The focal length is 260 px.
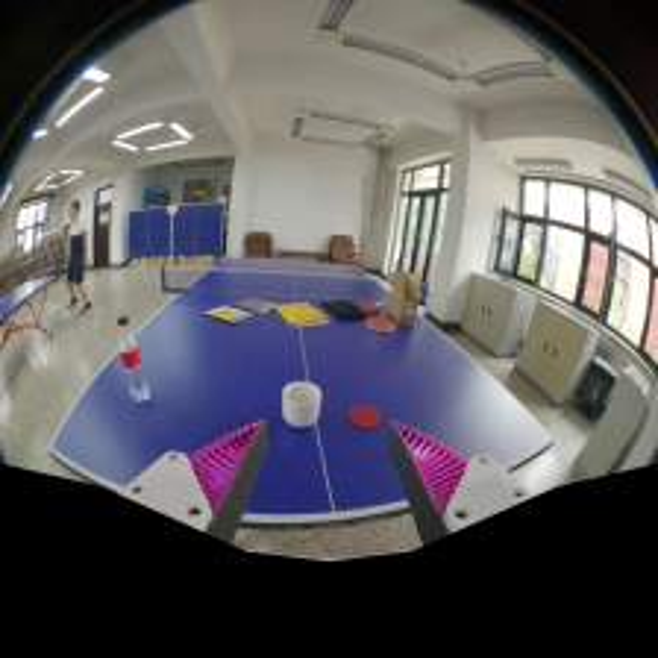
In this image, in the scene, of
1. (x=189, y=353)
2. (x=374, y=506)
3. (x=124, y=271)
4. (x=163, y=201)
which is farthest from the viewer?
(x=163, y=201)

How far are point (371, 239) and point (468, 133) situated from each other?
4.566 meters

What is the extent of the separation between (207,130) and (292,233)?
12.461 ft

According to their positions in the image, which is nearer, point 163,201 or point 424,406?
point 424,406

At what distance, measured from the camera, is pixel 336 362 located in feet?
2.964

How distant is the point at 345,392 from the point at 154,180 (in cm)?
973.9

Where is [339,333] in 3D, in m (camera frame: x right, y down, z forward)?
(0.044, 0.023, 1.145)

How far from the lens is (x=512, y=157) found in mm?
2460

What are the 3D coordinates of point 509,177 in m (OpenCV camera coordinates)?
(3.093, -2.583, 2.949)

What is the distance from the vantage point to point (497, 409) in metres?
0.695

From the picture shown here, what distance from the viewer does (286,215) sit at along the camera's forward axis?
6.222m

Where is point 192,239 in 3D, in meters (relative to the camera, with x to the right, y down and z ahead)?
(-3.555, -2.301, 5.699)

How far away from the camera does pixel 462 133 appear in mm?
2523

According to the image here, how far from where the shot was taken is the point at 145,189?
569.9 cm

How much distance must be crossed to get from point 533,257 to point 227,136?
24.364 feet

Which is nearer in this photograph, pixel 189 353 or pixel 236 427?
pixel 236 427

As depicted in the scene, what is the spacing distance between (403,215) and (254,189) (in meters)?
3.891

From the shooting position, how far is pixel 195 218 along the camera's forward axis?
17.972ft

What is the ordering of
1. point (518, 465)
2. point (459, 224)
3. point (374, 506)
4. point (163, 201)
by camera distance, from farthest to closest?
point (163, 201)
point (459, 224)
point (518, 465)
point (374, 506)

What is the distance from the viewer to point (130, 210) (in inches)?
209.03

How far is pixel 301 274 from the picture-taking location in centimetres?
221.5

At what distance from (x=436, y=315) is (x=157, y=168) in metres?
9.674

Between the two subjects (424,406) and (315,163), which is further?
(315,163)
